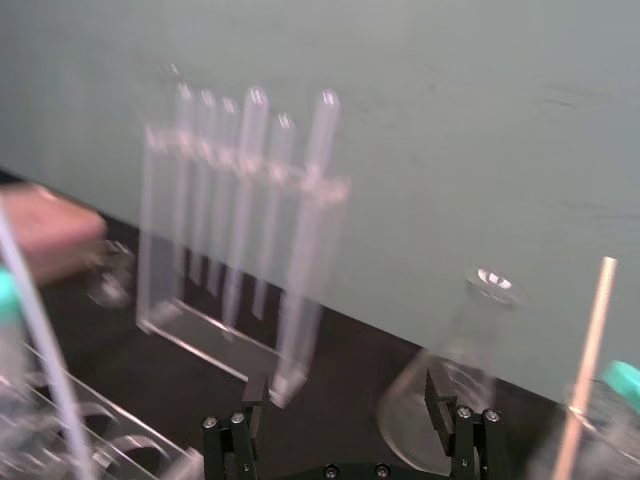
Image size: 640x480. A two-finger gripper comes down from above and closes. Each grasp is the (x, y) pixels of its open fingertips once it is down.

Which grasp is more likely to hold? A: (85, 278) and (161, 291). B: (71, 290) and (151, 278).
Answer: B

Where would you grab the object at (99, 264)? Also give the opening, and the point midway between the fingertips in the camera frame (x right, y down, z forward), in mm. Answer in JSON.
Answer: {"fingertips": [[78, 282], [142, 277]], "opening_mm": 59, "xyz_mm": [-219, 34, 404]}

